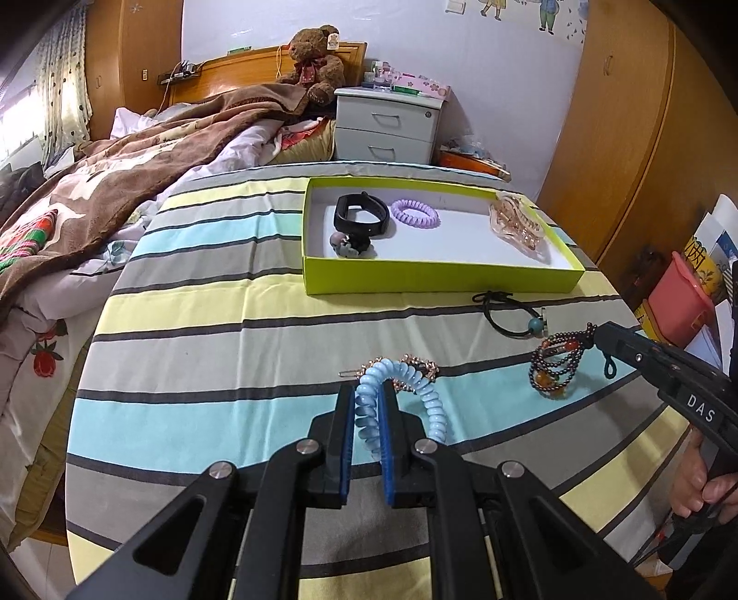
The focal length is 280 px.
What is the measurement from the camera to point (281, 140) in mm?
786

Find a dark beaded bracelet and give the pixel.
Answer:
(556, 365)

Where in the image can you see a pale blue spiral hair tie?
(406, 397)

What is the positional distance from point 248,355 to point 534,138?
1585 millimetres

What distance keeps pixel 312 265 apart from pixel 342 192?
0.148 m

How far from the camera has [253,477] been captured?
6.8 cm

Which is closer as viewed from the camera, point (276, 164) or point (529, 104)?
point (276, 164)

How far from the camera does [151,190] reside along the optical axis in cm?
41.2

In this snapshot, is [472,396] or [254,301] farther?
[254,301]

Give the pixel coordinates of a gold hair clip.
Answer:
(415, 365)

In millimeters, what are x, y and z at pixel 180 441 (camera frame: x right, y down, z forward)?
(-105, 71, 125)

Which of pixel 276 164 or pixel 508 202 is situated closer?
pixel 508 202

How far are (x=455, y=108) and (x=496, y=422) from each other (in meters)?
1.474

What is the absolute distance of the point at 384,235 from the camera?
0.862ft

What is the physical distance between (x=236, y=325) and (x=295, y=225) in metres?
0.129

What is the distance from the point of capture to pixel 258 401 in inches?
5.89

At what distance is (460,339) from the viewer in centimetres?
19.4

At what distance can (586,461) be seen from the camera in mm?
133

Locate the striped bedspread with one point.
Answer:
(208, 333)

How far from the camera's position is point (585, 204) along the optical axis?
72.0cm

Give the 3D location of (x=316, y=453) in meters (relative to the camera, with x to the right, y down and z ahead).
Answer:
(-0.014, 0.039, 0.075)
